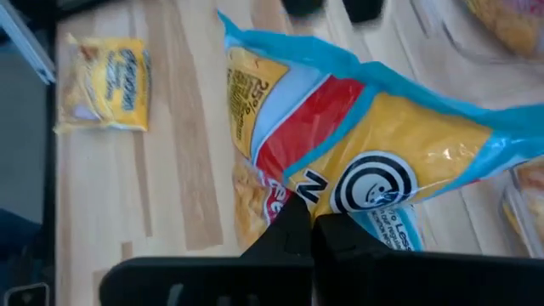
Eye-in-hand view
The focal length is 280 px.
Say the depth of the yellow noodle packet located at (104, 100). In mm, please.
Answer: 347 mm
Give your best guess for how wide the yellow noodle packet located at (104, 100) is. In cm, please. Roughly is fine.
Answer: 11 cm
